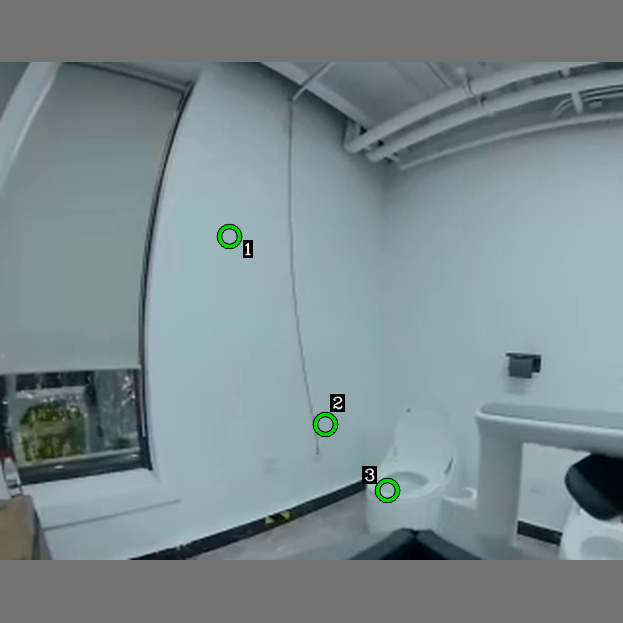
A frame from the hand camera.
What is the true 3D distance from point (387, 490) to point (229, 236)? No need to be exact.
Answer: 1.5 m
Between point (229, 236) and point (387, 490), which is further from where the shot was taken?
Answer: point (229, 236)
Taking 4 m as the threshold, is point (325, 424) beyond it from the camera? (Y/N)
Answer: N
